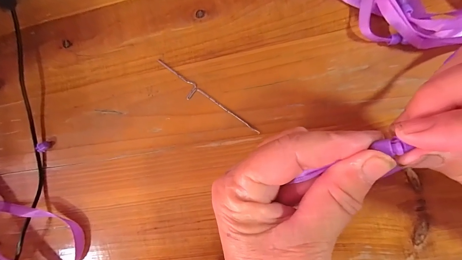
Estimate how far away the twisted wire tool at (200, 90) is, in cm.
21.8
